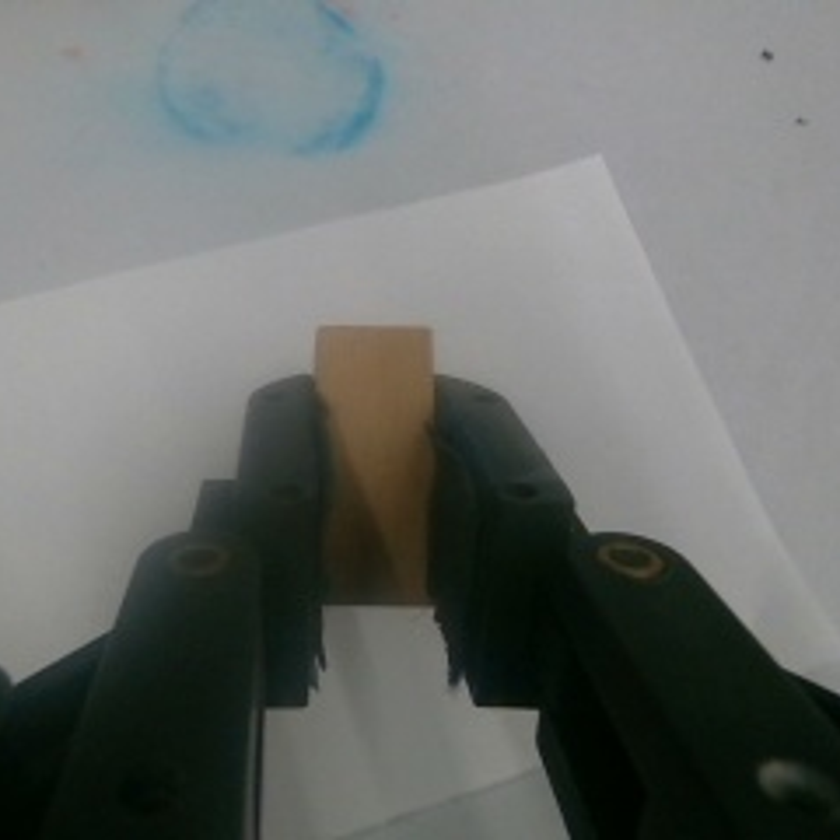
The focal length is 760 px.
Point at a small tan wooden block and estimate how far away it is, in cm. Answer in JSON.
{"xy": [376, 460], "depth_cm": 10.0}
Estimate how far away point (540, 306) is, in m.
0.150
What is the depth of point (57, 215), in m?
0.150
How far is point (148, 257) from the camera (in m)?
0.148
